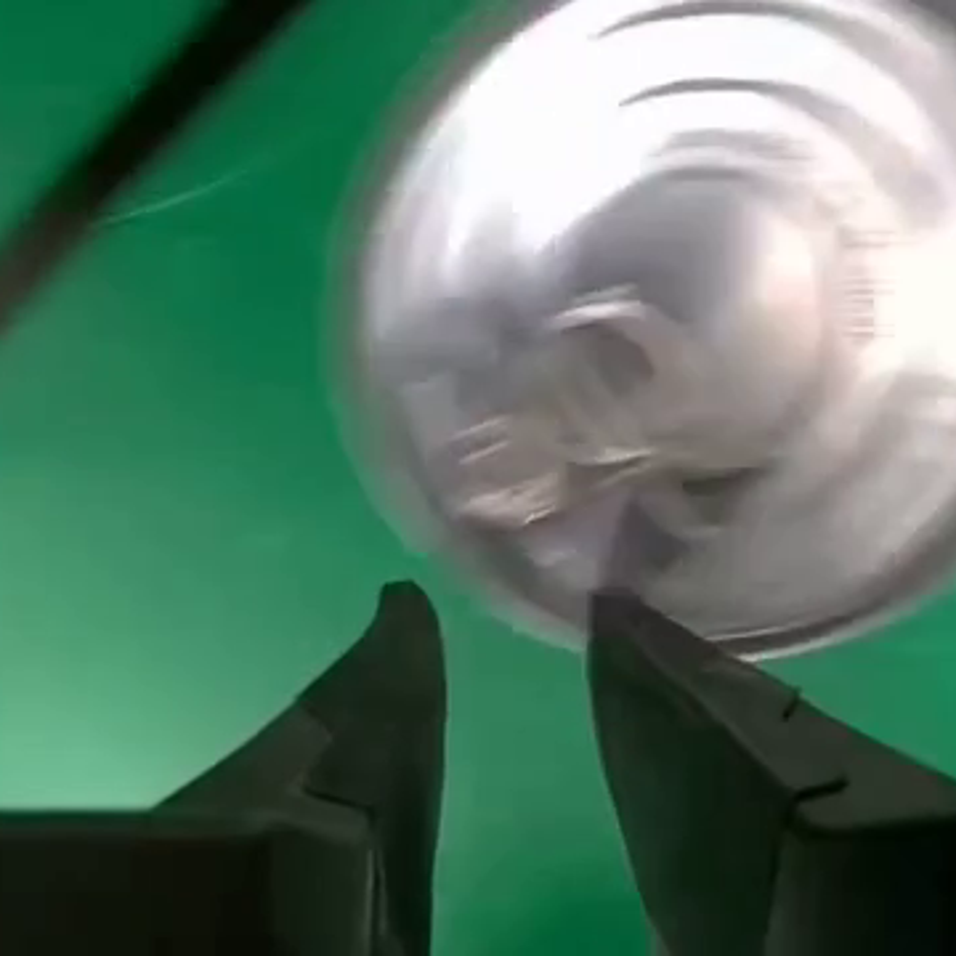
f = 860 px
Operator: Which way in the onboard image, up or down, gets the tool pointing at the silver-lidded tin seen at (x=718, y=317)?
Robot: Up, in its own frame.
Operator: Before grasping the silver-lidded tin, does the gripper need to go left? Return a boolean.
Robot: False
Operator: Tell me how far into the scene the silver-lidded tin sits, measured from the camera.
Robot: Roughly 0.121 m from the viewpoint.
